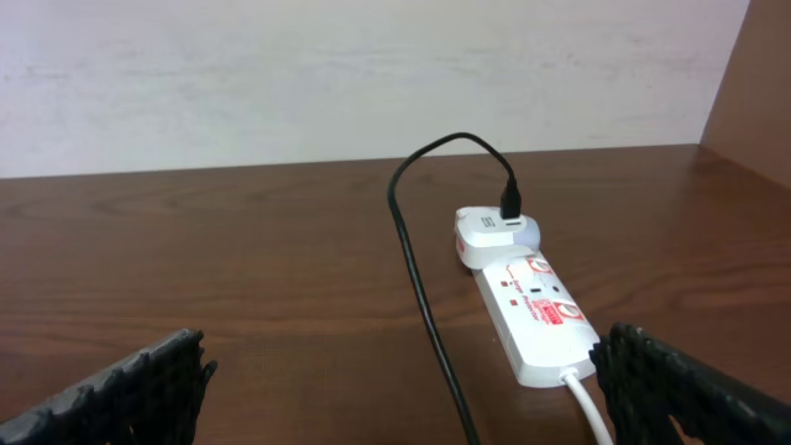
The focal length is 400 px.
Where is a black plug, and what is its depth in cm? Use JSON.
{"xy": [512, 197], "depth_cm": 34.9}
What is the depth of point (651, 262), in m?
0.39
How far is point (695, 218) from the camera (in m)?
0.45
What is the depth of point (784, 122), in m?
0.51
